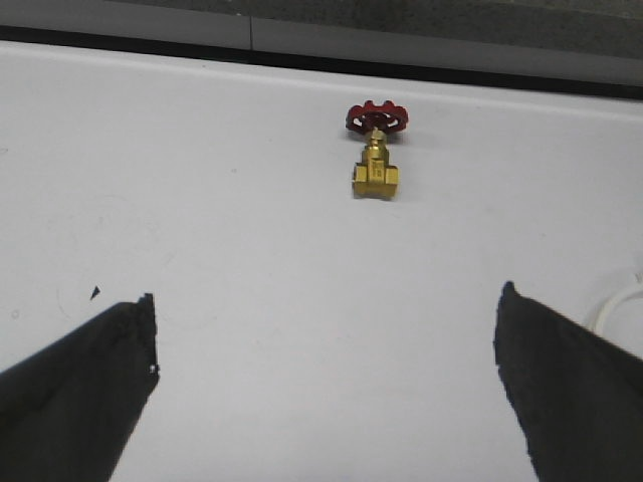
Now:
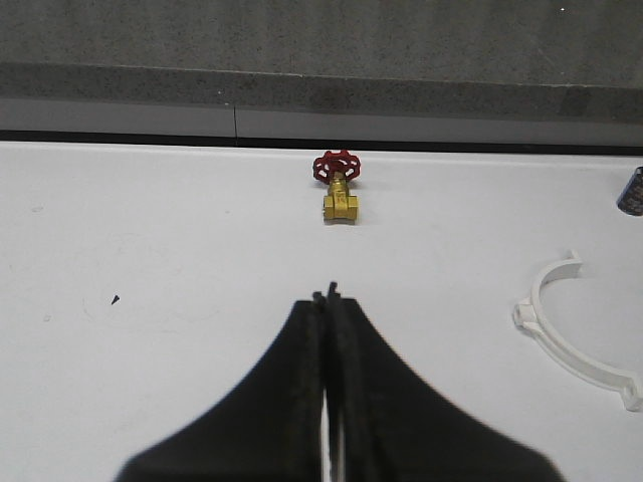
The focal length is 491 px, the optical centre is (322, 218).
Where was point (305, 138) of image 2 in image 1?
[341, 58]
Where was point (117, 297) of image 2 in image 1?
[97, 290]
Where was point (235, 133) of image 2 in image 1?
[250, 45]
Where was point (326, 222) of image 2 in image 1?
[354, 195]
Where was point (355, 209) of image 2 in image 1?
[393, 186]
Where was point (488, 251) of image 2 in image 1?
[552, 256]
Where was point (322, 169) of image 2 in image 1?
[357, 118]
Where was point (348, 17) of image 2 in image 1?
out of view
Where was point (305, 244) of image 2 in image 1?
[327, 228]
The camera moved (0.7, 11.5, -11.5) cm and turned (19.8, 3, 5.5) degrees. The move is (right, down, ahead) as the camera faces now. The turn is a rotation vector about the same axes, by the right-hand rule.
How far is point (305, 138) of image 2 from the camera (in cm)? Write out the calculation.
Match in image 1: (341, 58)
Lens distortion: small
With the camera's turn undone = (341, 58) rotated by (-19.8, -3, -5.5) degrees = (308, 233)
Parallax in y = 233 - 138 = 95 px
Pixels from centre = 233 - 218 = 15 px
Depth = (focal length * move down - pixels from centre * move ahead) / parallax = (491 * 11.5 - 15 * (-11.5)) / 95 = (5646.5 - (-172.5)) / 95 = 5819 / 95 = 61.3 cm
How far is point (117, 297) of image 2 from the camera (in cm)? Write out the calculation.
Match in image 1: (97, 290)
Lens distortion: small
With the camera's turn undone = (97, 290) rotated by (-19.8, -3, -5.5) degrees = (50, 513)
Parallax in y = 513 - 297 = 216 px
Pixels from centre = 513 - 218 = 295 px
Depth = (focal length * move down - pixels from centre * move ahead) / parallax = (491 * 11.5 - 295 * (-11.5)) / 216 = (5646.5 - (-3392.5)) / 216 = 9039 / 216 = 41.8 cm
